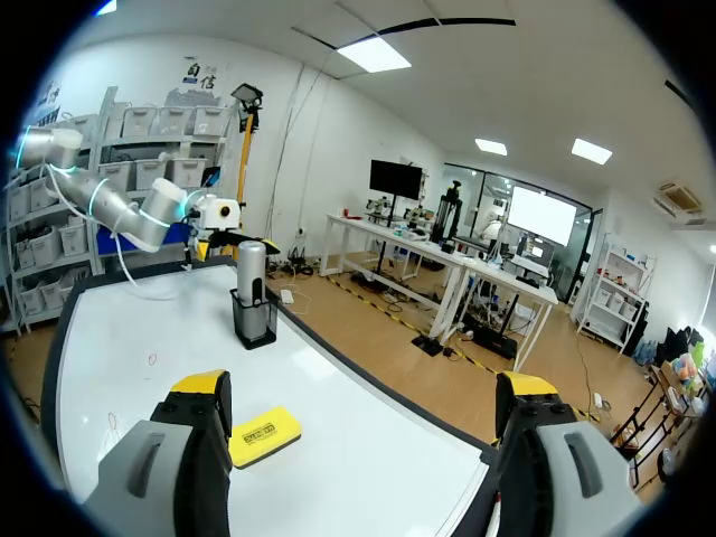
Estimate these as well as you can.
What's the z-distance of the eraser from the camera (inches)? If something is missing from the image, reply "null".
8.6

